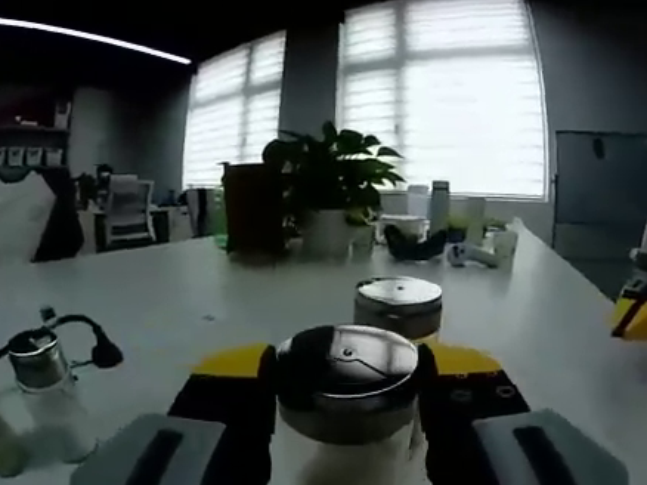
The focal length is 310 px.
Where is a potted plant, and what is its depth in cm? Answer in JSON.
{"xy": [331, 175], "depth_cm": 81.9}
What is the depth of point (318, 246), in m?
0.824
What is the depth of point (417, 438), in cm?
18.2
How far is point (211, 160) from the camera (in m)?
3.514
